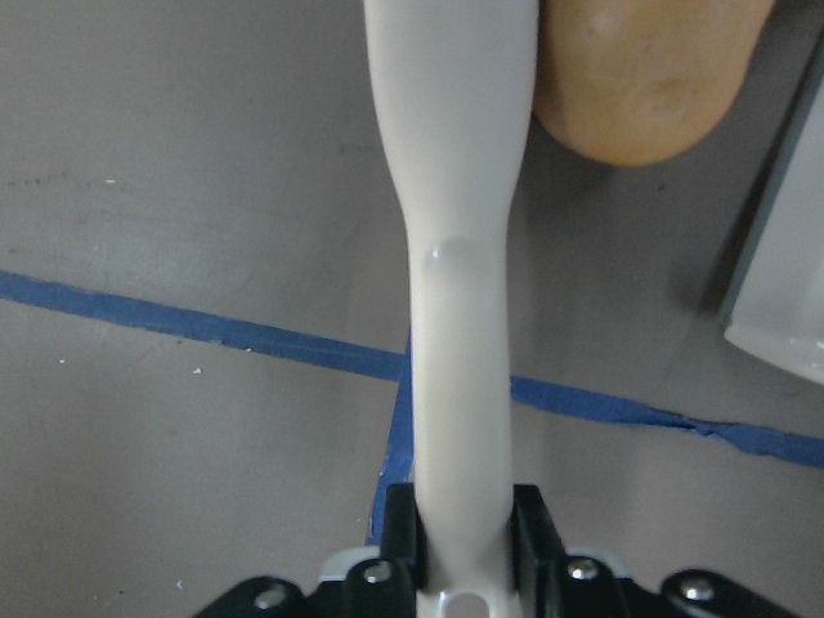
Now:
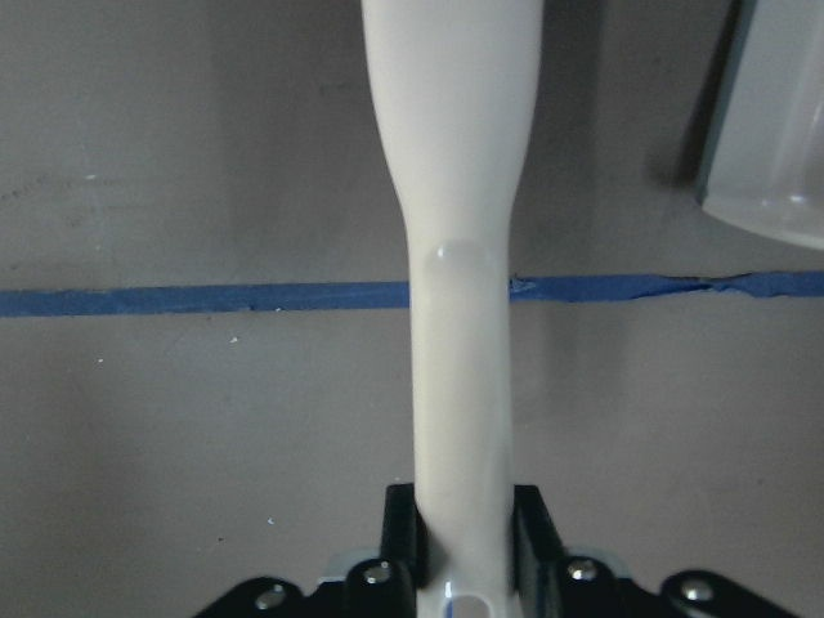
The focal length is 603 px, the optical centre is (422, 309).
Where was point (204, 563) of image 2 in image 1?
[97, 616]
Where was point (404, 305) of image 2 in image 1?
[375, 374]
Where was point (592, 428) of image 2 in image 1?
hidden
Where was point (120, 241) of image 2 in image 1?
[118, 247]
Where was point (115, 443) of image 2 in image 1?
[48, 453]
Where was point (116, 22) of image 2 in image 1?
[175, 51]
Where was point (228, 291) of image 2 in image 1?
[205, 320]
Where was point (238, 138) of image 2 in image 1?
[254, 175]
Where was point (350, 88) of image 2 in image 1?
[368, 151]
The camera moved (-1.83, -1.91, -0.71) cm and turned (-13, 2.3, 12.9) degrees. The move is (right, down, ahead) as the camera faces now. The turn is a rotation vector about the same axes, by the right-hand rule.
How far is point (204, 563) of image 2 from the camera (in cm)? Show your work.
Match in image 1: (97, 616)
Lens distortion: small
Without the rotation = (97, 616) rotated by (13, -2.3, -12.9) degrees = (155, 524)
Parallax in x = 155 - 204 = -49 px
Pixels from centre = 155 - 422 = -267 px
Depth = (focal length * move right - pixels from centre * move ahead) / parallax = (603 * (-1.83) - (-267) * (-0.71)) / (-49) = (-1103.49 - 189.57) / (-49) = -1293.06 / (-49) = 26.4 cm
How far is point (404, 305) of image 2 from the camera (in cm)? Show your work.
Match in image 1: (375, 374)
Lens distortion: small
Without the rotation = (375, 374) rotated by (13, -2.3, -12.9) degrees = (351, 249)
Parallax in y = 249 - 305 = -56 px
Pixels from centre = 249 - 309 = -60 px
Depth = (focal length * move down - pixels from centre * move ahead) / parallax = (603 * (-1.91) - (-60) * (-0.71)) / (-56) = (-1151.73 - 42.6) / (-56) = -1194.33 / (-56) = 21.3 cm
